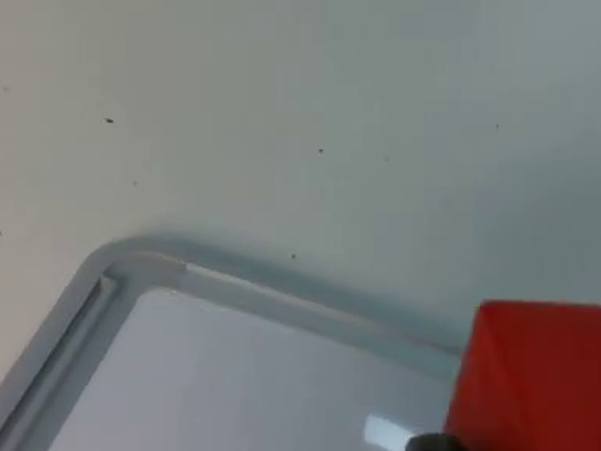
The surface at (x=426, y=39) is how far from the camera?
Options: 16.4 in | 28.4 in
16.4 in
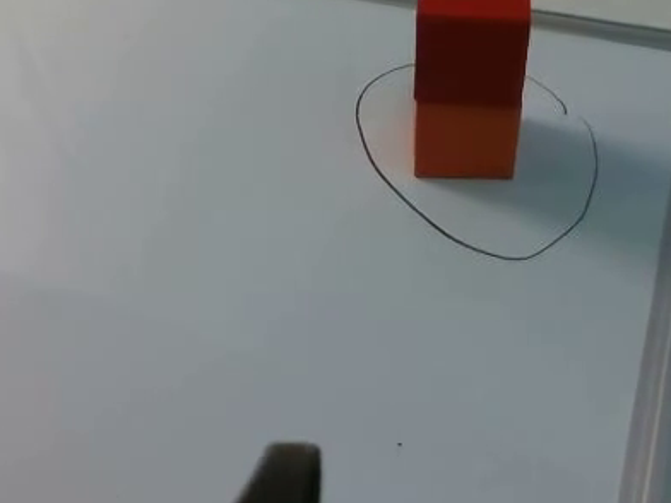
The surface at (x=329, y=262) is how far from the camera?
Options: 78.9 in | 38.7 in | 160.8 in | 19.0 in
19.0 in
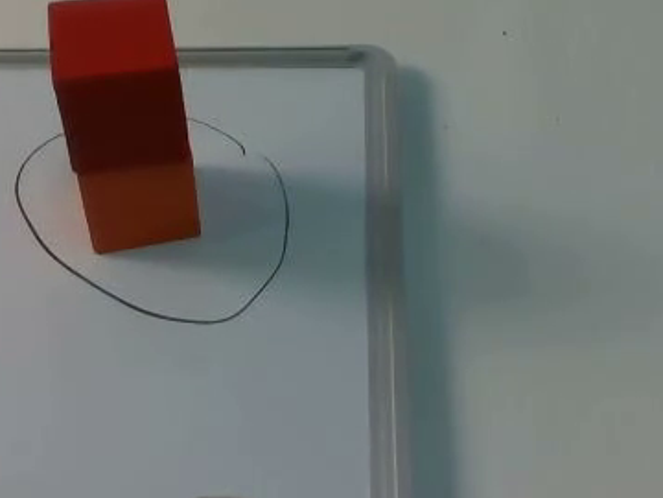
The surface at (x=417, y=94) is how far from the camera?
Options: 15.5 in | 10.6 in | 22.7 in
22.7 in
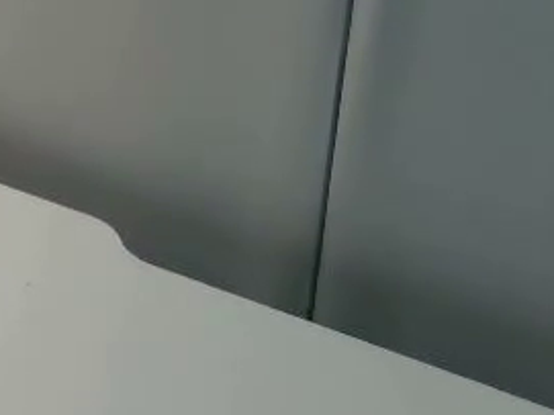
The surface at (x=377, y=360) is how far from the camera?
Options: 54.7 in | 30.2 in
30.2 in
